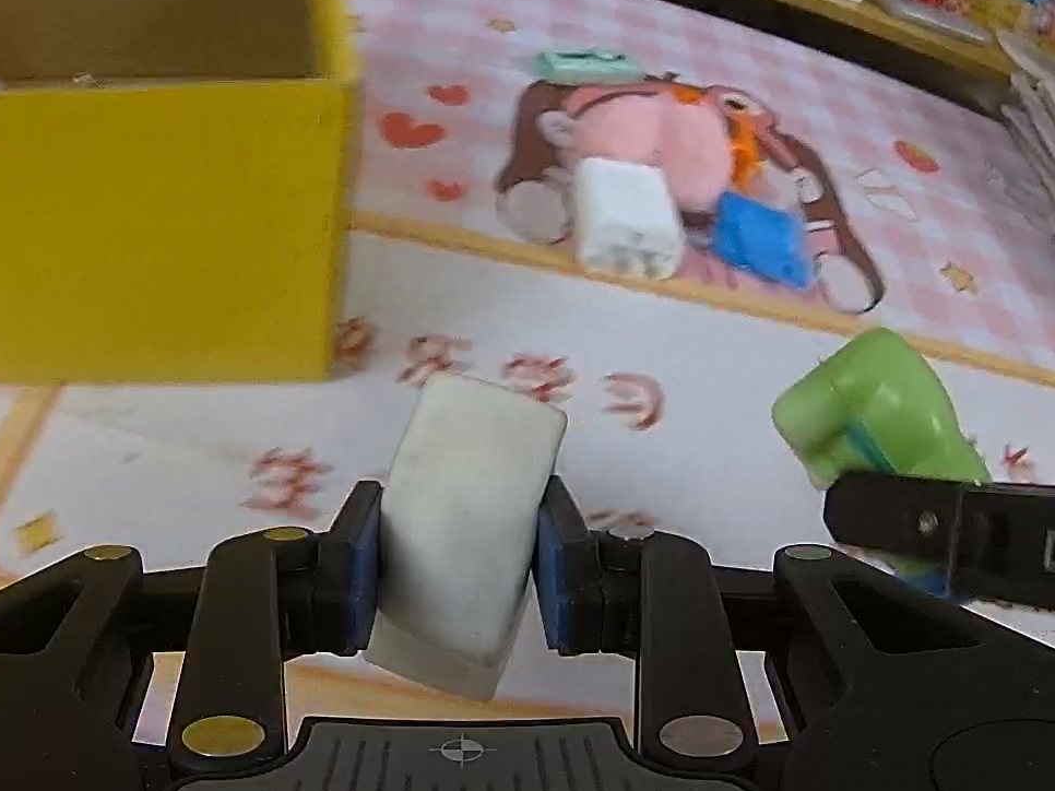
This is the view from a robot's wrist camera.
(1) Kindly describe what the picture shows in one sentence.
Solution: The picture shows a black gripper grasping a pale block over a surface printed with a cartoon figure, hearts and red characters, with a yellow container on the left and green, white and blue objects around it.
(2) Would a ruler show the white charger at x=627, y=213 as wider than 0.9 inches? Answer yes or no.
Solution: Yes.
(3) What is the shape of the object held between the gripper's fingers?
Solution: The object is a rectangular block.
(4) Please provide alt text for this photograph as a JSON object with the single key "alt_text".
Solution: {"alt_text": "A black two-fingered gripper holds a pale block above a patterned surface, with a yellow container and several colourful objects nearby."}
